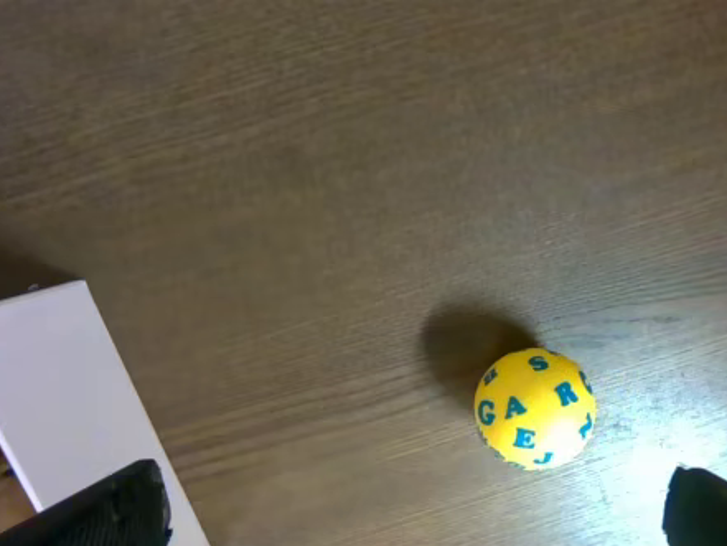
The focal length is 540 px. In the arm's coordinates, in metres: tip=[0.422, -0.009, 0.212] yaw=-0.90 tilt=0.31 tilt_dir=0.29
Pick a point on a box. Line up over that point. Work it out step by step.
Box: pixel (27, 343)
Spot straight below the gripper: (381, 302)
Error right in the image ≈ -0.166 m
Error up in the image ≈ -0.010 m
Image right, in the arm's axes = (cos(yaw), sin(yaw)) = (cos(-0.90), sin(-0.90)) = (0.622, -0.783)
Image up, in the arm's axes = (-sin(yaw), cos(yaw)) = (0.783, 0.622)
Move = error right × image right + error up × image up = -0.166 × (0.622, -0.783) + (-0.010) × (0.783, 0.622) = (-0.111, 0.124) m
Target = tip + move = (0.422, -0.009) + (-0.111, 0.124) = (0.311, 0.115) m
Length of the move = √((-0.111)² + 0.124²) = 0.166 m
Lined up already (within 0.02 m)? 0.166 ≥ 0.02, so no
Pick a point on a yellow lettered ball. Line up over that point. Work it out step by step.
Yellow lettered ball: pixel (536, 403)
Spot straight below the gripper: (381, 302)
Error right in the image ≈ 0.075 m
Error up in the image ≈ -0.043 m
Image right, in the arm's axes = (cos(yaw), sin(yaw)) = (cos(-0.90), sin(-0.90)) = (0.622, -0.783)
Image up, in the arm's axes = (-sin(yaw), cos(yaw)) = (0.783, 0.622)
Move = error right × image right + error up × image up = 0.075 × (0.622, -0.783) + (-0.043) × (0.783, 0.622) = (0.013, -0.085) m
Target = tip + move = (0.422, -0.009) + (0.013, -0.085) = (0.435, -0.094) m
Length of the move = √(0.013² + (-0.085)²) = 0.086 m
Lined up already (within 0.02 m)? 0.086 ≥ 0.02, so no
